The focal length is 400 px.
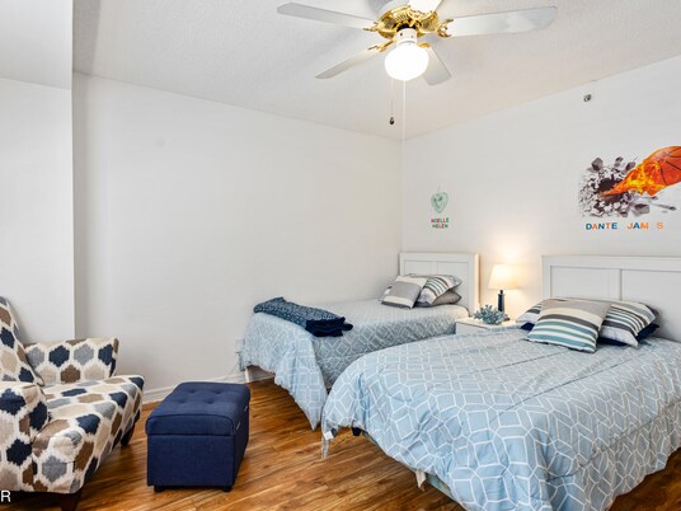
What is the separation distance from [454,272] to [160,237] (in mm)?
2768

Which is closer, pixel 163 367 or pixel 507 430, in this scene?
pixel 507 430

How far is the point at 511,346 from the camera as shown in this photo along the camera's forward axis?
2515 mm

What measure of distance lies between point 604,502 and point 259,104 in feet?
11.1

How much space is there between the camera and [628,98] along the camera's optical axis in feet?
9.79

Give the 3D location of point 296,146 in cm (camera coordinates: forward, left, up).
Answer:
(389, 44, 107)

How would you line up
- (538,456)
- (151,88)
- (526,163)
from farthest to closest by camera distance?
(526,163)
(151,88)
(538,456)

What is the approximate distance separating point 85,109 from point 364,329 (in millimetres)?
2631

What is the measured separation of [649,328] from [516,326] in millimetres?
773

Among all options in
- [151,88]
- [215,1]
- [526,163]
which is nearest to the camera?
[215,1]

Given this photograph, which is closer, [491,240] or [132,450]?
[132,450]

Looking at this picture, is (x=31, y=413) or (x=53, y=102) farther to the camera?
(x=53, y=102)

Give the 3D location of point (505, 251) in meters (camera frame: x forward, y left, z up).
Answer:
(3.77, -1.50, 0.04)

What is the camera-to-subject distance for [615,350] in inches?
96.7

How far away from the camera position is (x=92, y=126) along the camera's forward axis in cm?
283

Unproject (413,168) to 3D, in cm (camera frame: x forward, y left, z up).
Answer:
(463, -83, 100)

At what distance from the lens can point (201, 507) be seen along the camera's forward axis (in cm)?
192

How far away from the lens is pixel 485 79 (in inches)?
120

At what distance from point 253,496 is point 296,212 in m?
2.49

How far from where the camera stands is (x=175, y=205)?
3197mm

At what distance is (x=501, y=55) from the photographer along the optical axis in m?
2.67

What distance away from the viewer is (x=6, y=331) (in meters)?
2.22

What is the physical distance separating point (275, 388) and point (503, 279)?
220 centimetres
